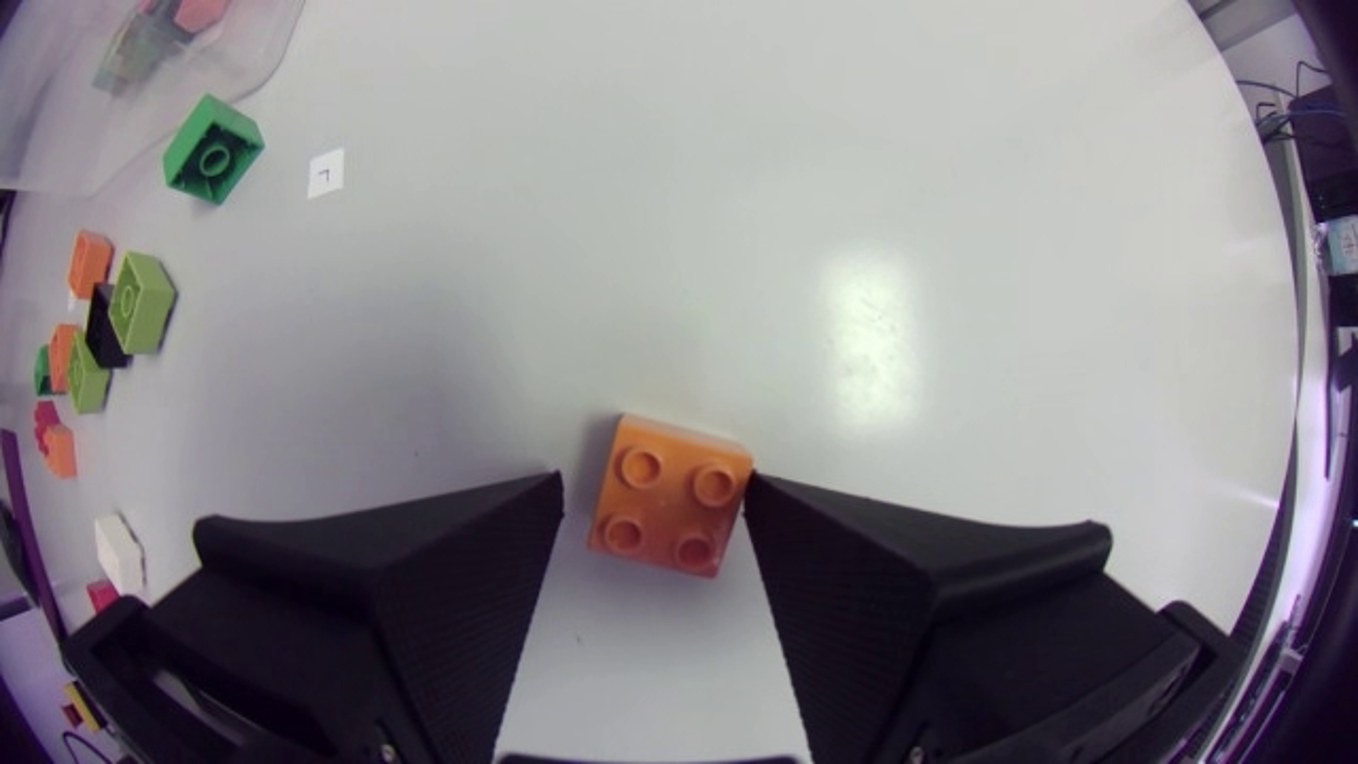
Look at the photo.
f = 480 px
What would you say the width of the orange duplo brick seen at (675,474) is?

roughly 3.2 cm

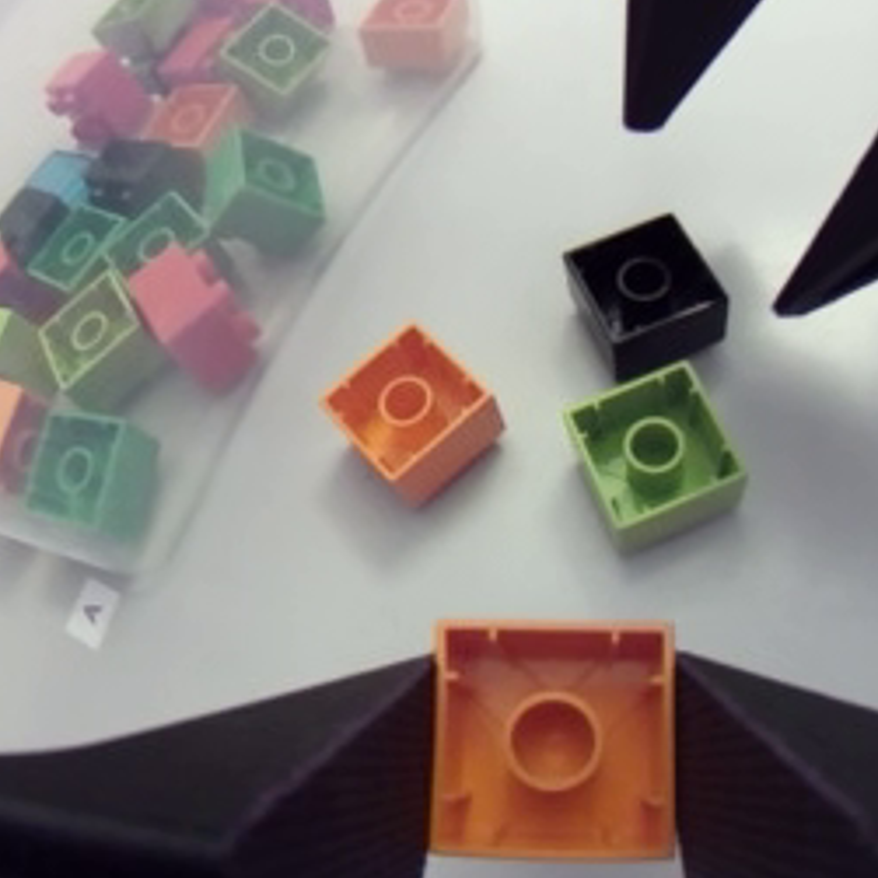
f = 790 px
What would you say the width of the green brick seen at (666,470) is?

roughly 3.2 cm

